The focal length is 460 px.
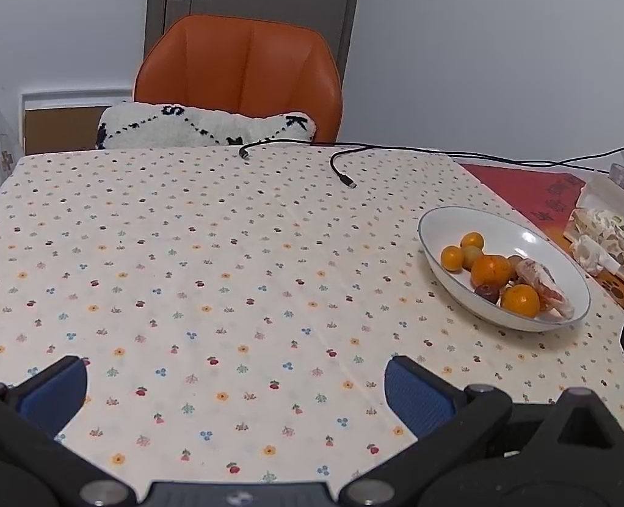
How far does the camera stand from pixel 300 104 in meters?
0.998

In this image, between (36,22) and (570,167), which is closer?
(570,167)

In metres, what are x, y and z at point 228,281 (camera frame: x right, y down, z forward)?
(-0.070, 0.024, 0.381)

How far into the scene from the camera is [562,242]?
61.3 centimetres

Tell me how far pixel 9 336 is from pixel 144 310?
107 mm

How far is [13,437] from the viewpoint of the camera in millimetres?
64

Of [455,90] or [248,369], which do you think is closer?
[248,369]

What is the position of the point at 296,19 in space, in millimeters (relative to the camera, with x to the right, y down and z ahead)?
(-37, -967, 1718)

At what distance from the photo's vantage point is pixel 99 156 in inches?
21.51

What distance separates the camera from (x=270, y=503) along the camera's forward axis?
0.057m

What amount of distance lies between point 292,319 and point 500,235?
0.983ft

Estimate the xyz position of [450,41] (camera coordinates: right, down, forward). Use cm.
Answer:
(47.8, -68.6, 134.0)

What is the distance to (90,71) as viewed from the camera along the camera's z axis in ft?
4.882

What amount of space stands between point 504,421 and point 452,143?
1443 mm

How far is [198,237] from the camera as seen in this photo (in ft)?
1.409

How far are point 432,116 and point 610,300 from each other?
113.0 cm

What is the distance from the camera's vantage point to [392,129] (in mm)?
1680

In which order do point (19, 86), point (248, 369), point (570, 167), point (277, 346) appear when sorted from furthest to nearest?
point (19, 86) → point (570, 167) → point (277, 346) → point (248, 369)

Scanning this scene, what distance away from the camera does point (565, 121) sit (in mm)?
1019

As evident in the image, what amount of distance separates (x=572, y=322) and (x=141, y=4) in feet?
5.547

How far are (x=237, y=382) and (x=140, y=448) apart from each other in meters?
0.082

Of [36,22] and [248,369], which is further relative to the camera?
[36,22]

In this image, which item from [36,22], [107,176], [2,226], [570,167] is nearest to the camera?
[2,226]
